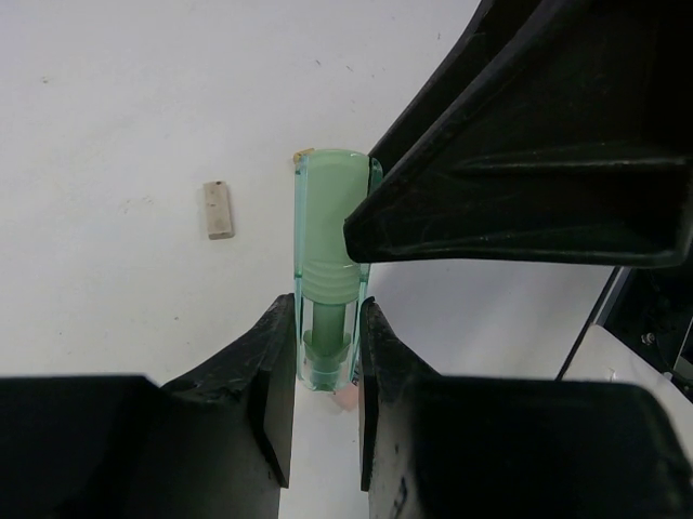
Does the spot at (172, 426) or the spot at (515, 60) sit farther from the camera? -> spot at (515, 60)
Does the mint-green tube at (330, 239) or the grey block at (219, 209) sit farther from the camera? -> grey block
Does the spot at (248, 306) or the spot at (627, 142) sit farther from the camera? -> spot at (248, 306)
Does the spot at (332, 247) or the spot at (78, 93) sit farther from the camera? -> spot at (78, 93)
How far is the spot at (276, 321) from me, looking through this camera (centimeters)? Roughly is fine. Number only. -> 12
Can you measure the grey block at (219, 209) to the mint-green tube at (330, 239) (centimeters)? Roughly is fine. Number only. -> 27
